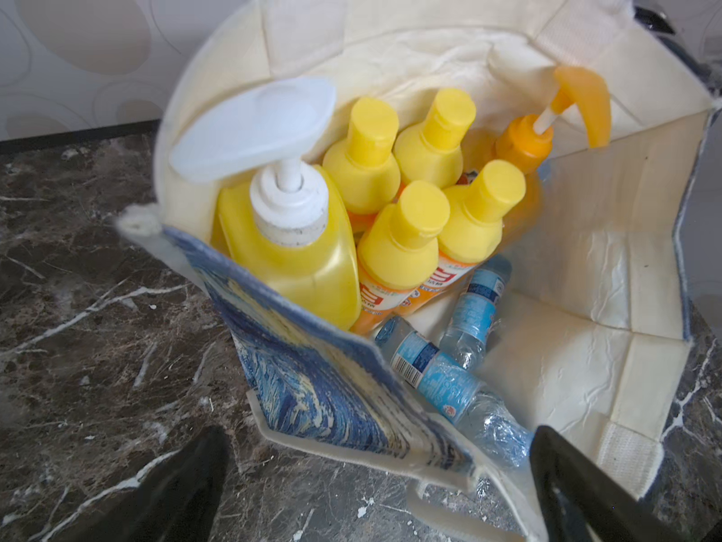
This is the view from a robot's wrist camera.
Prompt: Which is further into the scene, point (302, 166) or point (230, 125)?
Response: point (302, 166)

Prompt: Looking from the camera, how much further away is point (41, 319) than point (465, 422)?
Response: 5.0 cm

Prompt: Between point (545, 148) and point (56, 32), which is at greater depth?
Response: point (56, 32)

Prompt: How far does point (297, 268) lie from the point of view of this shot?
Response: 15.8 cm

